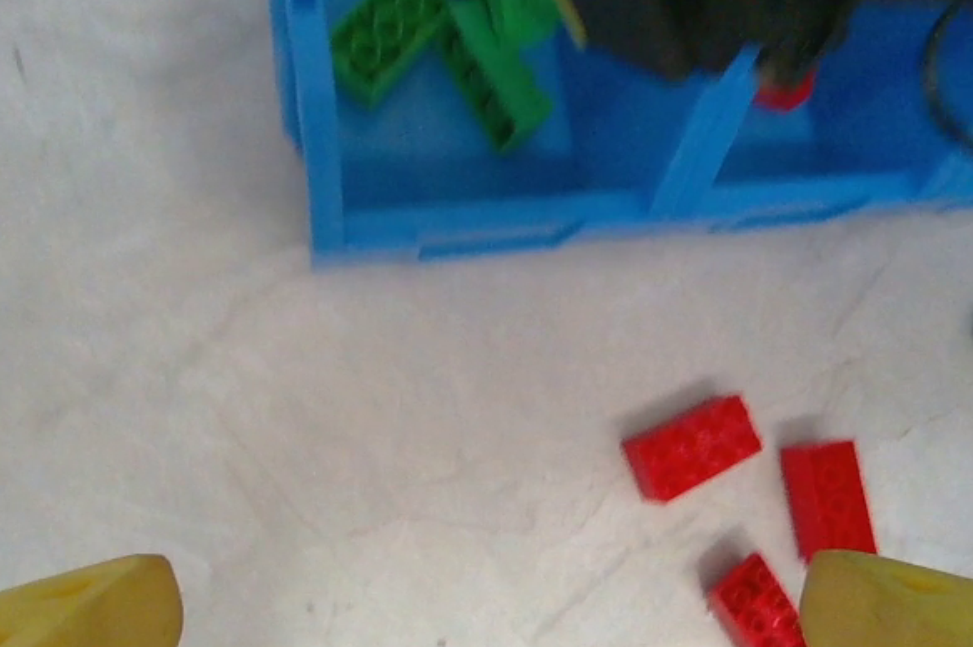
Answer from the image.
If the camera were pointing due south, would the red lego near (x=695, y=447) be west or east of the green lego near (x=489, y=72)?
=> west
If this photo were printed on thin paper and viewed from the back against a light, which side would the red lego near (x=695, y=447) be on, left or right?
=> left
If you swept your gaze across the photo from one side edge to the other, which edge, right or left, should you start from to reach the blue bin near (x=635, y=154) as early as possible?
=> right
